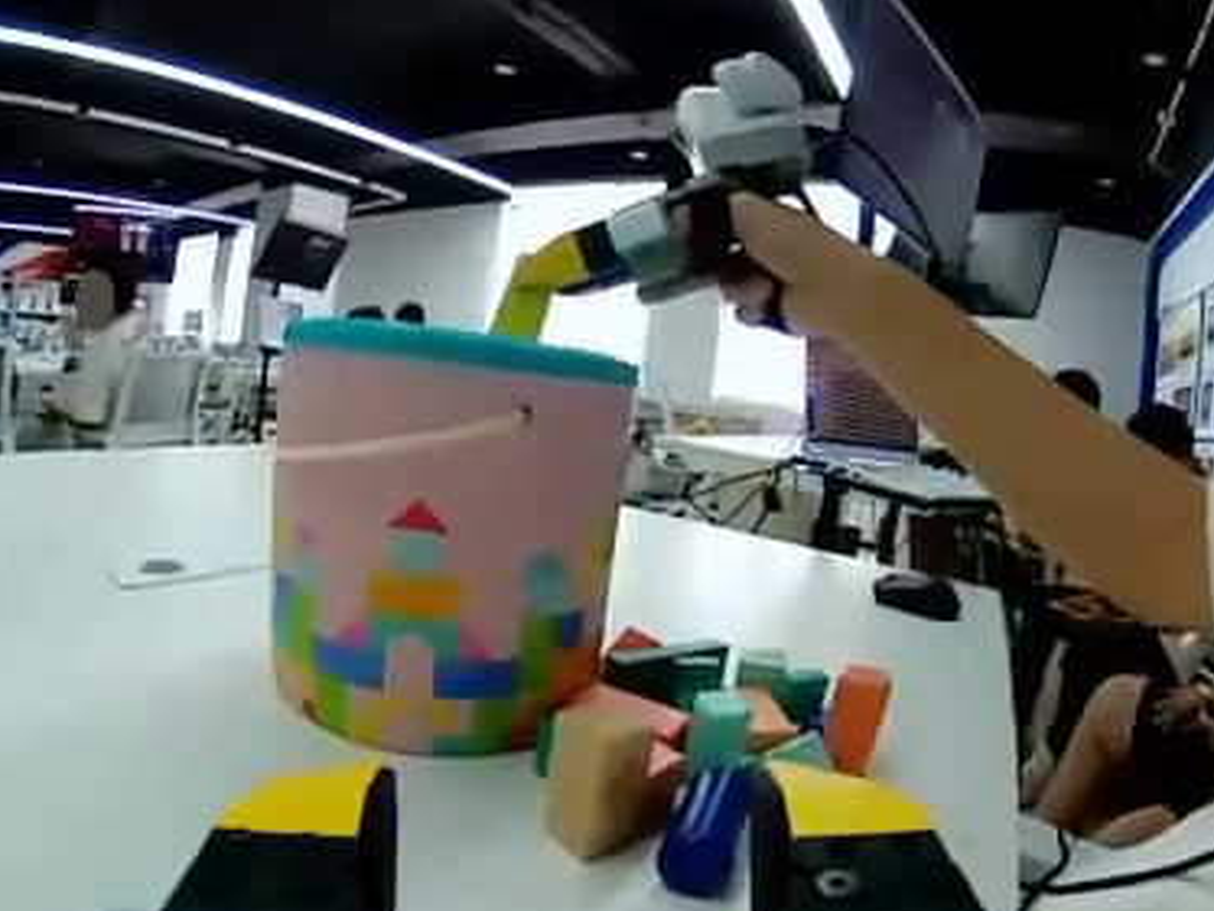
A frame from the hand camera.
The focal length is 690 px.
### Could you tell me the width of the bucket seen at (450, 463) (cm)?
It's about 17.0 centimetres across.

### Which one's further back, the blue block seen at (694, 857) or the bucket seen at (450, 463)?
The bucket is deeper.

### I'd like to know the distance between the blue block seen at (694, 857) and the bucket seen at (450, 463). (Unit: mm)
About 190 millimetres, straight-line.

